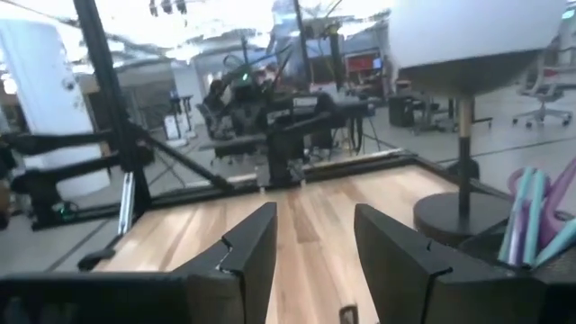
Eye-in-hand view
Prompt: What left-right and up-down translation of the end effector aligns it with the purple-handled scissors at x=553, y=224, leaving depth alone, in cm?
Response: 22.7 to the right / 8.6 down

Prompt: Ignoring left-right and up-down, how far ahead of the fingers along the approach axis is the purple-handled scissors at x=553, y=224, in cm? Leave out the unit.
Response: 12.9

